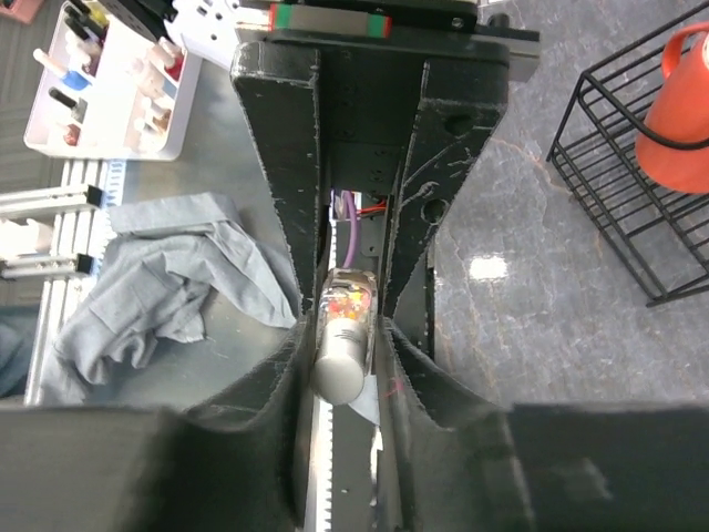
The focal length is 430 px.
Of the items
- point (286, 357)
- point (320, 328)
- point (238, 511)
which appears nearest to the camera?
point (238, 511)

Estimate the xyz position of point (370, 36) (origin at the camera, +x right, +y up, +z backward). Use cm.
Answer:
(0.4, 5.7, -10.5)

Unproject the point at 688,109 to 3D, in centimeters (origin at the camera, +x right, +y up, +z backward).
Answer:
(21.7, 10.2, -27.6)

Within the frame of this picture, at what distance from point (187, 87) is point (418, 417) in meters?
0.704

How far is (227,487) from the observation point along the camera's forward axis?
0.181 feet

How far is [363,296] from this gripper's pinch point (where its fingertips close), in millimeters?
13

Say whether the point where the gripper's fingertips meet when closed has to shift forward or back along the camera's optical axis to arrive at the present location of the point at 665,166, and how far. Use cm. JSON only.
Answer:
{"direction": "forward", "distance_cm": 17.2}

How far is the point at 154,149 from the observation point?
0.630m

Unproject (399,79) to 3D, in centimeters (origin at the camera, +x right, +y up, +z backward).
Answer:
(1.3, 5.0, -11.5)

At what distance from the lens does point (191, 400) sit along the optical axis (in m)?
0.565

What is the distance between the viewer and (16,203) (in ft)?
2.274

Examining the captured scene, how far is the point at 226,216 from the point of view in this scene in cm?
55.4

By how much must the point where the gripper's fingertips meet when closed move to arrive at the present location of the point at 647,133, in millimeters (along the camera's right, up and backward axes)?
(216, 118, -162)

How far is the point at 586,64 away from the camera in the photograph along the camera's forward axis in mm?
524

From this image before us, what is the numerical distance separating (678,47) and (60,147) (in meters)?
0.789

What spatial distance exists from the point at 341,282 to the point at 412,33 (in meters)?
0.084

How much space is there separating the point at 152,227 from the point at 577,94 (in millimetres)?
497

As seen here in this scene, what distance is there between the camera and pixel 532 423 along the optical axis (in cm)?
3.4

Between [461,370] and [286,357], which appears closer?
[286,357]

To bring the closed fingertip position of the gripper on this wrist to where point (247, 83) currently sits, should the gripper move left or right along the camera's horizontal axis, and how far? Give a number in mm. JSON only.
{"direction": "left", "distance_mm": 24}

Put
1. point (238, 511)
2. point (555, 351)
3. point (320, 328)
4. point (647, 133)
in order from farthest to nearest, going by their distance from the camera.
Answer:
point (555, 351), point (647, 133), point (320, 328), point (238, 511)

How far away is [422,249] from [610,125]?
45.9cm

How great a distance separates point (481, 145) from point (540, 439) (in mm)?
96

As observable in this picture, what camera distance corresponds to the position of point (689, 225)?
458 millimetres

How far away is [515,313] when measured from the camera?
1.596 feet

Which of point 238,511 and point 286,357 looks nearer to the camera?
point 238,511

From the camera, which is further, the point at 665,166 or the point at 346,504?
the point at 346,504
